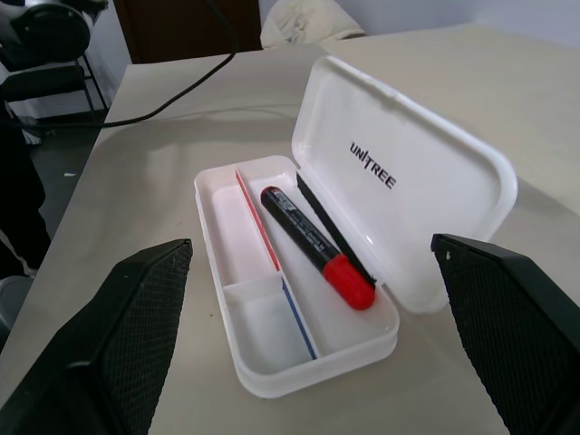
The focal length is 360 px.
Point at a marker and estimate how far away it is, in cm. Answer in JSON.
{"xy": [335, 266], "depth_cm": 20.6}
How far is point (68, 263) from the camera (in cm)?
24.5
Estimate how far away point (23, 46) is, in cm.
27.3
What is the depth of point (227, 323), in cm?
18.0
